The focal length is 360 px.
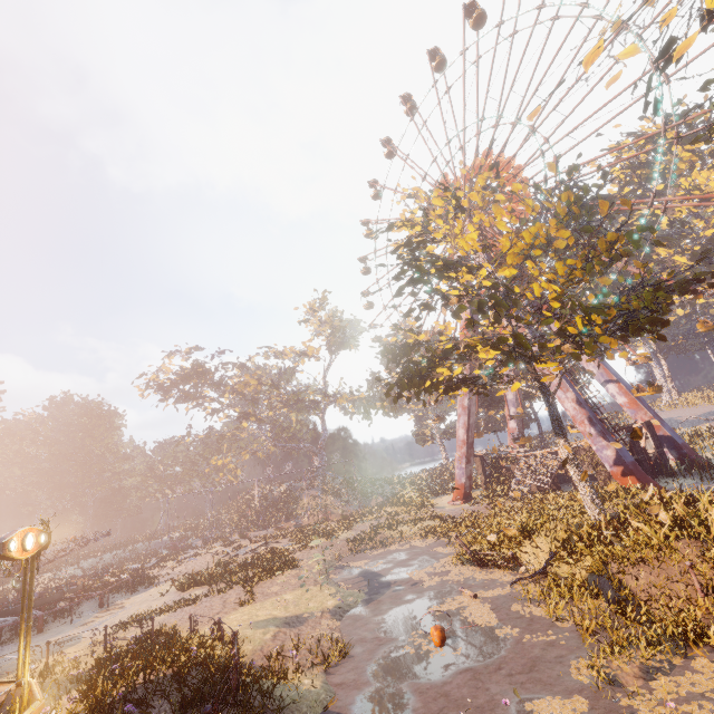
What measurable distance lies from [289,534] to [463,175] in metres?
40.2

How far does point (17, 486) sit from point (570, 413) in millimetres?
103751

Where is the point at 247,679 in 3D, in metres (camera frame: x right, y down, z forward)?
(-2.95, 8.68, 9.59)

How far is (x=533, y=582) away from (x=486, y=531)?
6.58m

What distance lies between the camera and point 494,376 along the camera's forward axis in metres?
18.2

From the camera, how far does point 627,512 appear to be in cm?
1485

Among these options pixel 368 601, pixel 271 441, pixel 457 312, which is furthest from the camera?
pixel 271 441

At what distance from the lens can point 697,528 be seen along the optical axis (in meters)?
11.3

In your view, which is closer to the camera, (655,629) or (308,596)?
(655,629)

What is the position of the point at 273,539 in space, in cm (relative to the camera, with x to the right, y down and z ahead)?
(-817, 1793, 3509)

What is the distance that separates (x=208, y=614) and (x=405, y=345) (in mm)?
16155

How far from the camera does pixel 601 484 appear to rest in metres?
25.5

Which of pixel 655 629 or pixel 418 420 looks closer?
pixel 655 629

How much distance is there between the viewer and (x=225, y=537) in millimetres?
44781

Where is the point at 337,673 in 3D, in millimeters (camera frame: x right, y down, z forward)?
(-563, 9115, 10289)

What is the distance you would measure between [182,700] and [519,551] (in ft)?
44.0

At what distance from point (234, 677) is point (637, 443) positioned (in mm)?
26870

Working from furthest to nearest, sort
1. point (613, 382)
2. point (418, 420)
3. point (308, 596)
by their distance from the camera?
point (418, 420) > point (613, 382) > point (308, 596)

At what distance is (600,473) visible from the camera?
25.5 metres

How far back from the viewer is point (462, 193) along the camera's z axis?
19812mm

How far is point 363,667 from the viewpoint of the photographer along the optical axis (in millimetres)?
10305

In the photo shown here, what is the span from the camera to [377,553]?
2278cm
